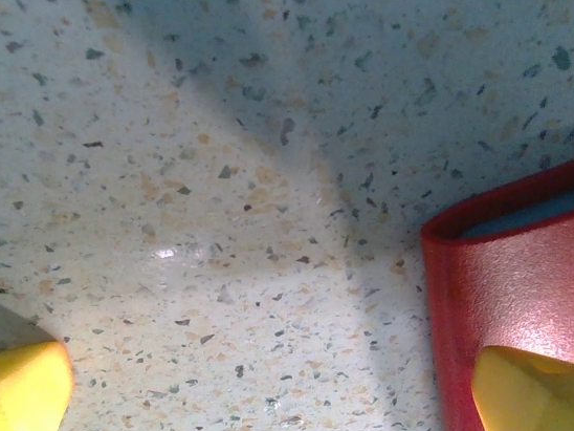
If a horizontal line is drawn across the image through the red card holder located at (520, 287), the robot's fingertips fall below it.
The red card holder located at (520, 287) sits 57 millimetres from the gripper's fingertips.
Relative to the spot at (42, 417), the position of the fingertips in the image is higher.
